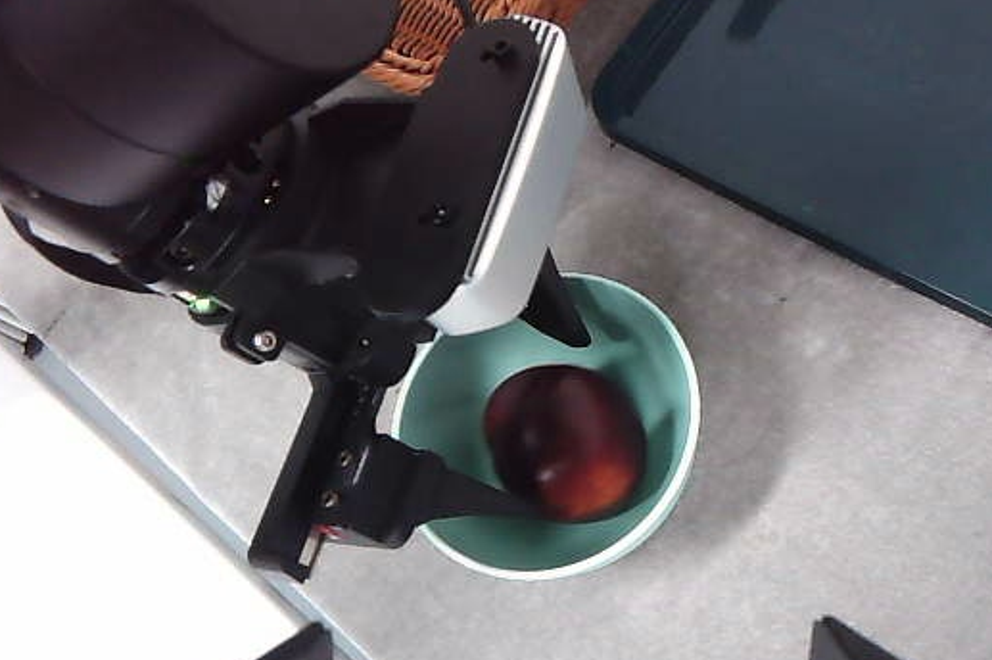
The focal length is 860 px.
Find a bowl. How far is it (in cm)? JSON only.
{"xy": [653, 367], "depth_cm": 33.9}
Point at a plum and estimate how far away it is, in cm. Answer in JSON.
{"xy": [566, 446], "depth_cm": 30.0}
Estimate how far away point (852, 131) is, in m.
0.373
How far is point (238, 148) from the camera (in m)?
0.175
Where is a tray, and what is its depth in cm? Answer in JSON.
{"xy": [902, 117], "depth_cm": 36.8}
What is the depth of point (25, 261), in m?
0.516
